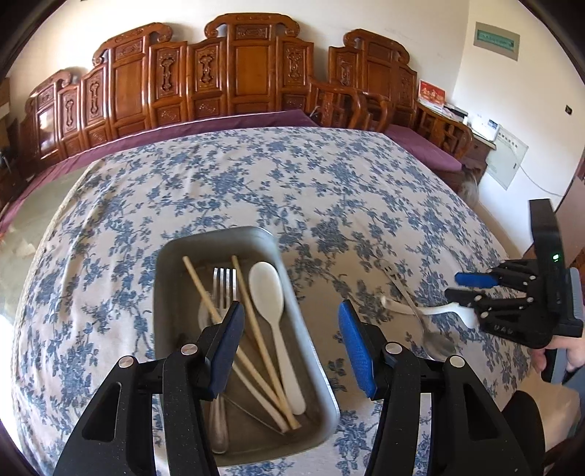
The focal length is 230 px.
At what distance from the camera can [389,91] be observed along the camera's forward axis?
1.140m

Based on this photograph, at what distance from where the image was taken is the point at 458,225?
37.5cm

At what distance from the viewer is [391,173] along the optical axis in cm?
47.4

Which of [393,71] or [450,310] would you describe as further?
[393,71]

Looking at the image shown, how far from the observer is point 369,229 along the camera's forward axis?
1.083 feet

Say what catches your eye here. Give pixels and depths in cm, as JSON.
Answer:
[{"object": "metal fork", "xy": [223, 289], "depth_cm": 21.3}, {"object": "metal spoon", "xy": [433, 341], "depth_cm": 21.2}, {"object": "white spoon", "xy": [269, 296], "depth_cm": 22.3}]

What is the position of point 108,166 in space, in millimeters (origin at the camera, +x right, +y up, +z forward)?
(-492, 221, 419)

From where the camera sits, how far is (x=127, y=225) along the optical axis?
0.288 meters

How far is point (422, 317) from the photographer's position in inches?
9.21

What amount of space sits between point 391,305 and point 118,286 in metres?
0.338

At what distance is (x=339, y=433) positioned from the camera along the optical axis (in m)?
0.148

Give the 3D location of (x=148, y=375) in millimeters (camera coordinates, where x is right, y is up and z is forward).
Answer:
(-55, -48, 63)

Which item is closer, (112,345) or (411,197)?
(112,345)

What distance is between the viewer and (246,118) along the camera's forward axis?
0.987 meters

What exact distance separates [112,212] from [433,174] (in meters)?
0.775

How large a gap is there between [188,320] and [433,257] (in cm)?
35.1

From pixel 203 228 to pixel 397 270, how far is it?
27.5cm

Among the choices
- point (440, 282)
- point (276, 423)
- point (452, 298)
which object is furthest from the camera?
point (440, 282)
